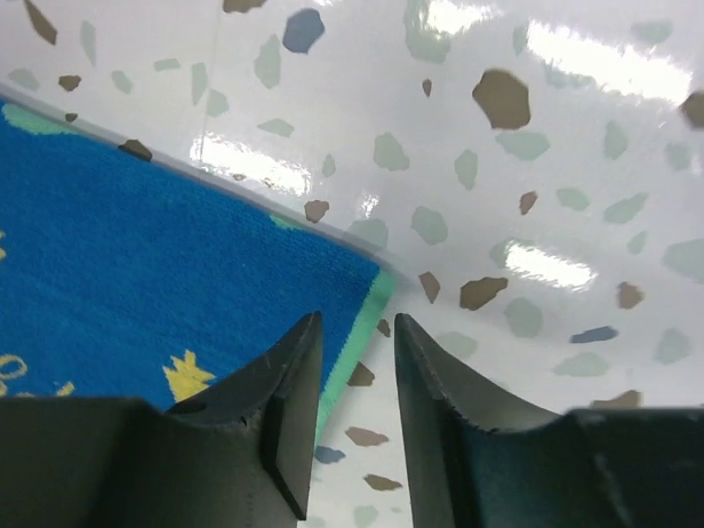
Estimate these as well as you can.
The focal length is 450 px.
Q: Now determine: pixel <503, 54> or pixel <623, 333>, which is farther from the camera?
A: Pixel <623, 333>.
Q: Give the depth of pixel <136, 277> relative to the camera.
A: Approximately 20.6 centimetres.
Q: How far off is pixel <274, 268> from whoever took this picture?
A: Approximately 18.8 centimetres.
